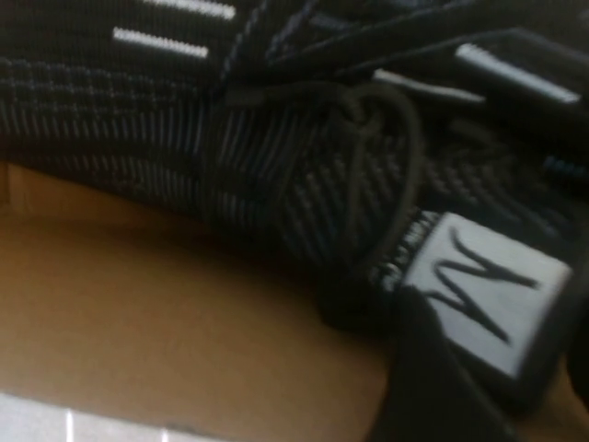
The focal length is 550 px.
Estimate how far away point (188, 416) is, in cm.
10.5
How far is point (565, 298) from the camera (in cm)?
10.0
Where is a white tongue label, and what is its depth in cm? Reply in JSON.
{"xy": [491, 287], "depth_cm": 10.6}
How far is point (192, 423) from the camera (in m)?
0.104
